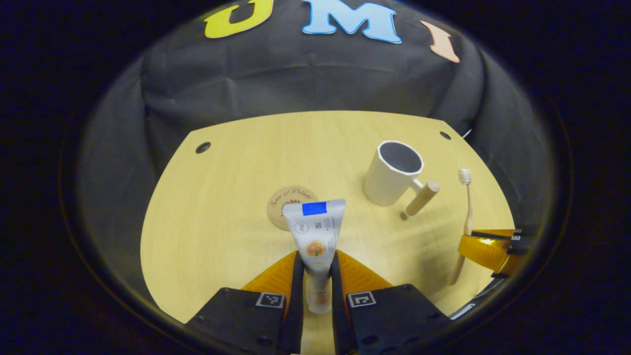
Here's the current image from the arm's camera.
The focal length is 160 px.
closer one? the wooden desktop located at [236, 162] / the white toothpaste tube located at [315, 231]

the white toothpaste tube

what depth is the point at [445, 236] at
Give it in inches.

9.1in

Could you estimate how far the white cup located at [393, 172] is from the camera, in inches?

8.6in

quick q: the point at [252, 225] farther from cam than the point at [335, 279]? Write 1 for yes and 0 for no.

1

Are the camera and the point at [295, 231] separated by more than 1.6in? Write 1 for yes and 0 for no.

1

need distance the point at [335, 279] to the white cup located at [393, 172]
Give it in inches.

7.4in

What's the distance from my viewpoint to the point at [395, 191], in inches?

9.7in

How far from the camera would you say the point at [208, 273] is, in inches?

7.3in

